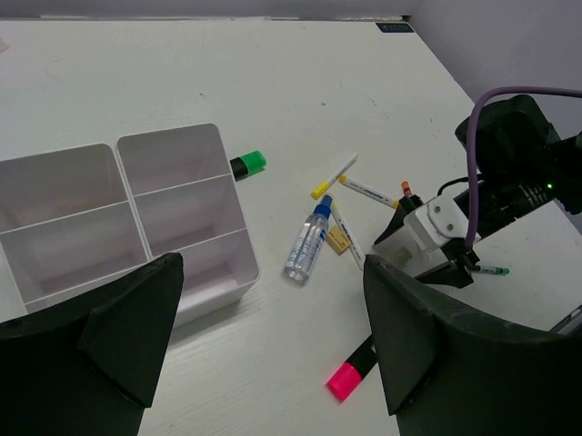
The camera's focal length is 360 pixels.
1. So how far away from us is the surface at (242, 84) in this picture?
57.3 cm
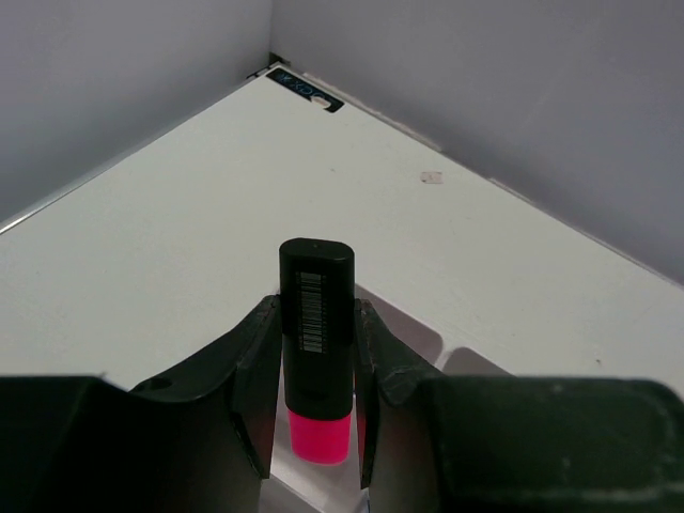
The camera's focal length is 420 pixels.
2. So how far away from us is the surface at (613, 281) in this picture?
47.3 cm
